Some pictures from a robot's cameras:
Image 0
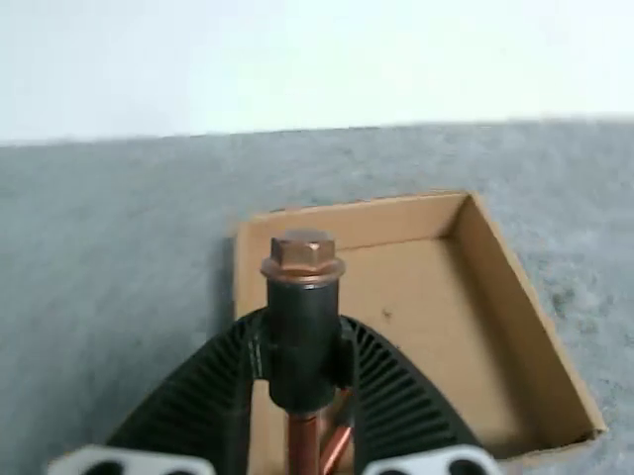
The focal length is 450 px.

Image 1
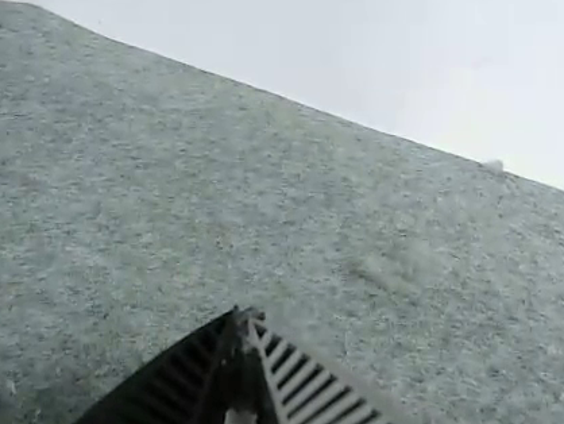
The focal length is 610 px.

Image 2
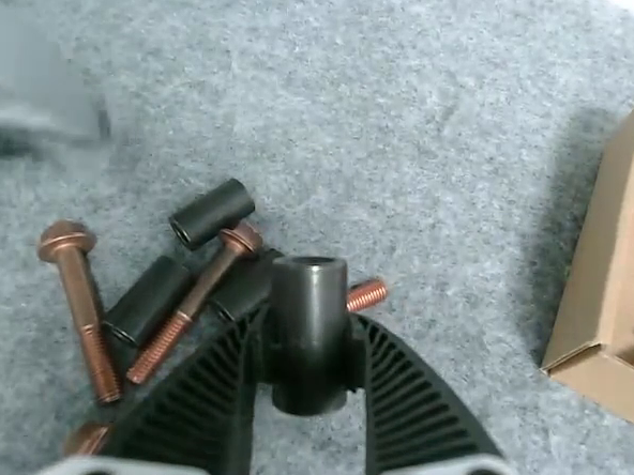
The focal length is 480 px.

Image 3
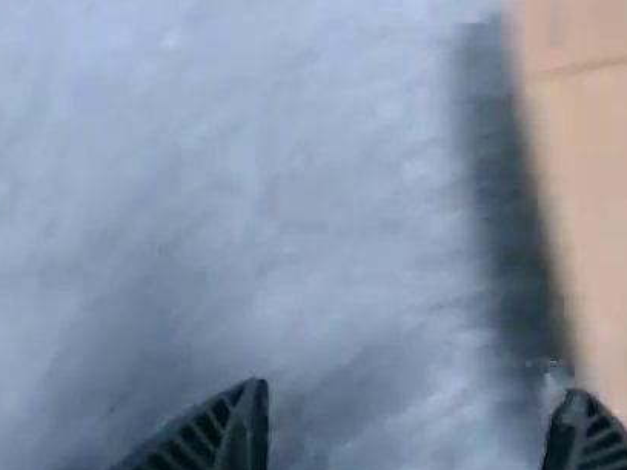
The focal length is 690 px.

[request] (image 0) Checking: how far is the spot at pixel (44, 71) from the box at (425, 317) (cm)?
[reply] 34.0 cm
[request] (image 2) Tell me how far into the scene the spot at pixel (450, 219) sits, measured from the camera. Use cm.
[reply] 23.0 cm
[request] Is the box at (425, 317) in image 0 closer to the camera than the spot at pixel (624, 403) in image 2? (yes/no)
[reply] no
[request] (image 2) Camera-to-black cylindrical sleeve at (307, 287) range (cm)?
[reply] 10.8 cm
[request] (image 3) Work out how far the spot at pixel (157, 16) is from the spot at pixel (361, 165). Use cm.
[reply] 12.9 cm
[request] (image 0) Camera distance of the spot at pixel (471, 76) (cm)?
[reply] 38.6 cm
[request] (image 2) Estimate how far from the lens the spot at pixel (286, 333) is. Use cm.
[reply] 11.0 cm
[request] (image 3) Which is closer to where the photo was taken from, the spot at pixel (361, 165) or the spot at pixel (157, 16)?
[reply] the spot at pixel (361, 165)
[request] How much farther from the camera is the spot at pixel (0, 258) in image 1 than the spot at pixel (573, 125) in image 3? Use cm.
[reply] 5.6 cm
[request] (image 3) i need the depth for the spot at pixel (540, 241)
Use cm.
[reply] 21.4 cm
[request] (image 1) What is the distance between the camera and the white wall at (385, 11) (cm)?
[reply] 42.3 cm
